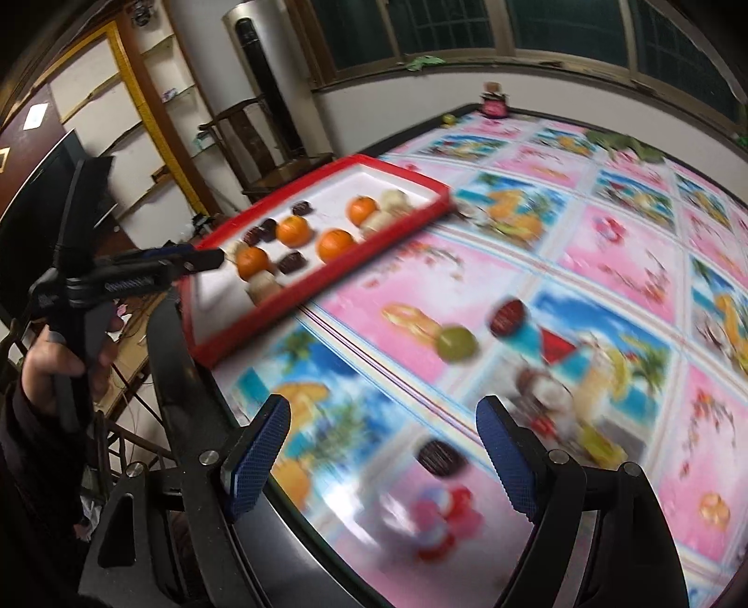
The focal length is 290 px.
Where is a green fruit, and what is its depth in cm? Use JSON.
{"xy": [456, 343], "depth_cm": 17.2}
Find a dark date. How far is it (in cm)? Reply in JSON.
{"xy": [440, 458], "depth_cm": 13.5}
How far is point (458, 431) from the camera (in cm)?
15.6
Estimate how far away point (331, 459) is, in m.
0.162
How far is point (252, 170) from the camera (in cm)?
146.6
